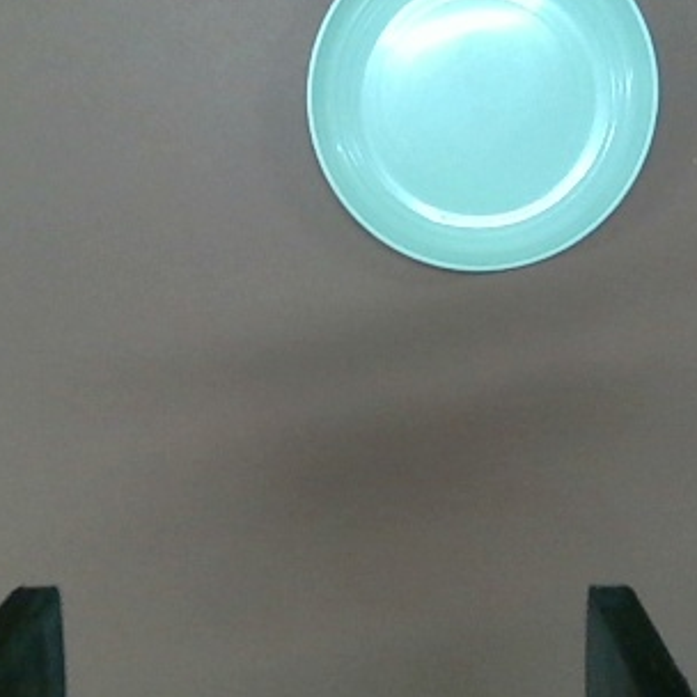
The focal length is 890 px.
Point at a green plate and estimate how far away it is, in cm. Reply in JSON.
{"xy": [482, 92], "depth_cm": 51.8}
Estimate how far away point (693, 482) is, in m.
0.56
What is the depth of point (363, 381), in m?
0.55
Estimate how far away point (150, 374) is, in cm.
55.7
